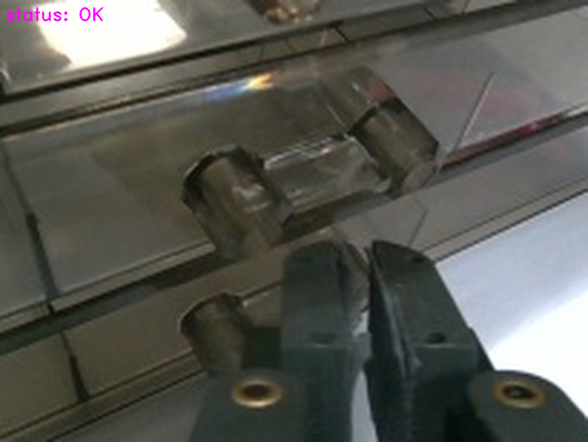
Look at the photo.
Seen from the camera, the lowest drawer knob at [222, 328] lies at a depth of 8.9 centimeters.
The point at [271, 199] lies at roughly 7.7 centimeters from the camera.
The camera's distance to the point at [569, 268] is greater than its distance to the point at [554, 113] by 2.7 centimeters.
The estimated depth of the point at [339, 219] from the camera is 9.7 centimeters.
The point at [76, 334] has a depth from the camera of 9.1 centimeters.
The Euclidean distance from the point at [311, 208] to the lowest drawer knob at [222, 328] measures 2.2 centimeters.
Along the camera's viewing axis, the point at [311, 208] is 8.5 centimeters out.
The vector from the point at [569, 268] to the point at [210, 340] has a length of 10.1 centimeters.
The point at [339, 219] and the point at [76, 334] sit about 4.3 centimeters from each other.
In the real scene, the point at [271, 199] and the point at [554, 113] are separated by 7.4 centimeters, point to point.
